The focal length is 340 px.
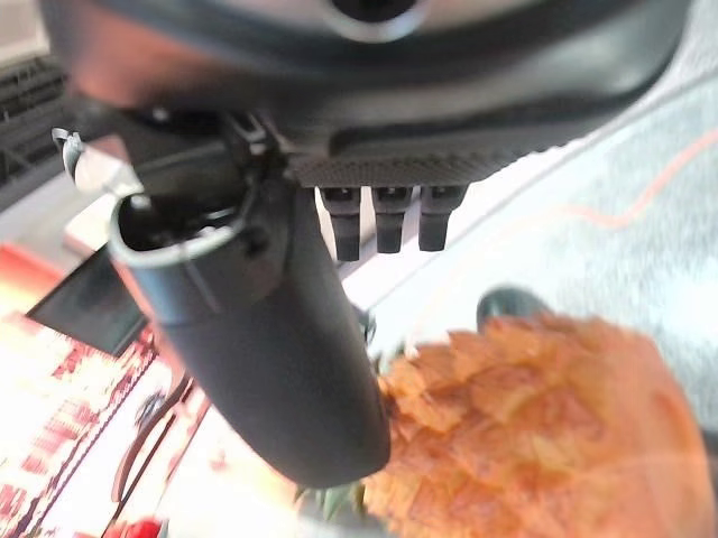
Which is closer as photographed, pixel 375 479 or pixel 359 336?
pixel 359 336

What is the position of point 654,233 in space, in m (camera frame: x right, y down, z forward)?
(0.151, -0.024, 0.170)

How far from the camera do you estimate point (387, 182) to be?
0.236ft

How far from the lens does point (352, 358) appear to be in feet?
0.274

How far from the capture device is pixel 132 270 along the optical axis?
53 millimetres

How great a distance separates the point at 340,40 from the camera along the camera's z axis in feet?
0.131

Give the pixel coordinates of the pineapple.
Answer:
(537, 438)

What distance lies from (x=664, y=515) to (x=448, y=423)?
5.9 centimetres

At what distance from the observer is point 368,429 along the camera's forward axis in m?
0.096

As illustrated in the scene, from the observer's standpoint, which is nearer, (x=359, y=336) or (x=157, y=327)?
(x=157, y=327)

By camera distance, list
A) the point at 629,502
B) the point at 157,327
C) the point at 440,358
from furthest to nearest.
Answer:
the point at 440,358, the point at 629,502, the point at 157,327

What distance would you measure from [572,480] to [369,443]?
0.177ft

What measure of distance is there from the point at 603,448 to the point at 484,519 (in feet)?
0.128

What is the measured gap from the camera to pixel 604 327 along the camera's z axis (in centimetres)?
11.4

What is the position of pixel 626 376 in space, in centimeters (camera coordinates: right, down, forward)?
(8.0, 2.9, 10.1)

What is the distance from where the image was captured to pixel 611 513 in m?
0.086

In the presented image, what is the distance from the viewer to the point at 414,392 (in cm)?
12.1

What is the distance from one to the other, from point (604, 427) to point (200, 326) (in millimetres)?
104
